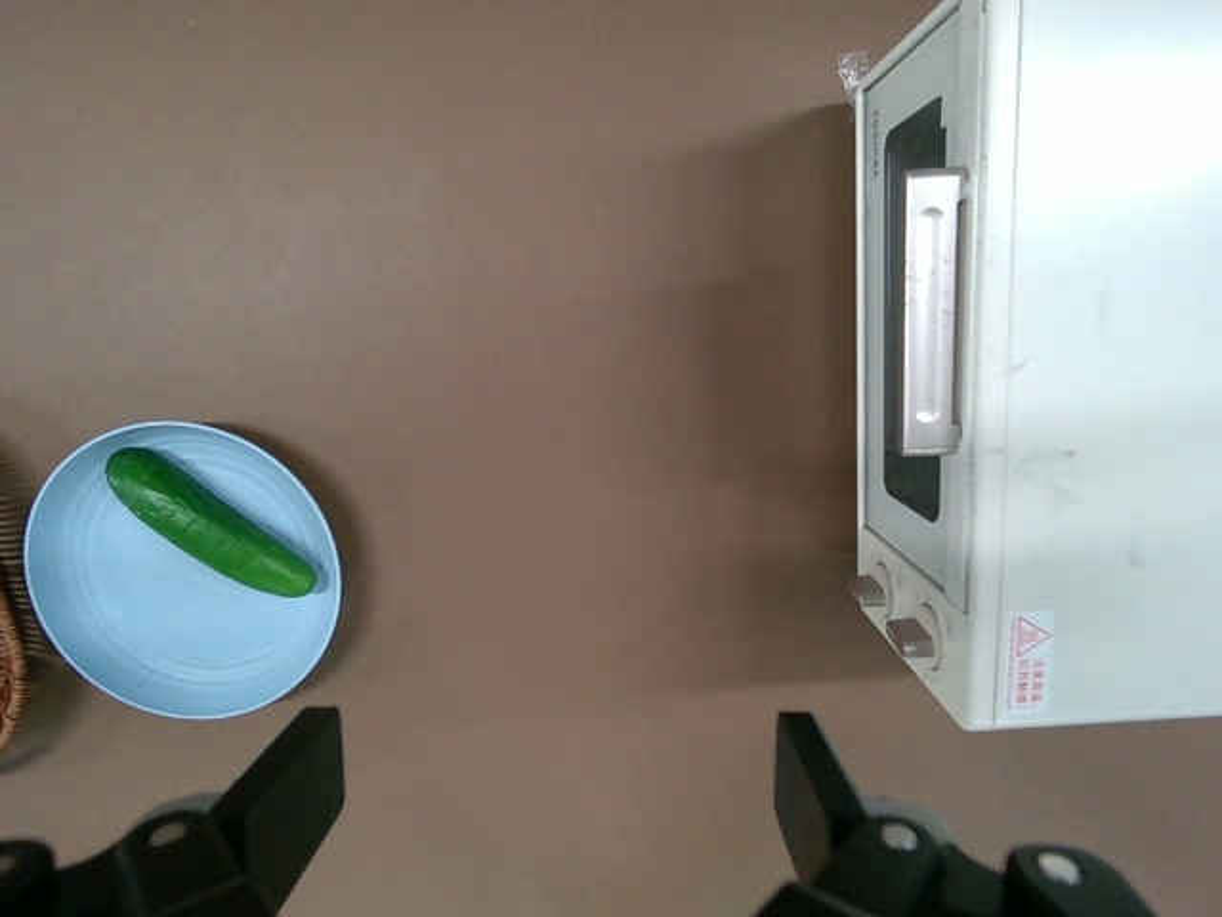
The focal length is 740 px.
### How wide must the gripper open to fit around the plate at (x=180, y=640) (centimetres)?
It measures about 22.1cm.

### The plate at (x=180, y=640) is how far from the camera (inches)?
Estimated at 22.1in.

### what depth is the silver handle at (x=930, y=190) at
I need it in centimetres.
Roughly 33.4cm.

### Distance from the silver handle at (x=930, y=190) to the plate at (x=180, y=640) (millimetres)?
Best guess: 592mm.

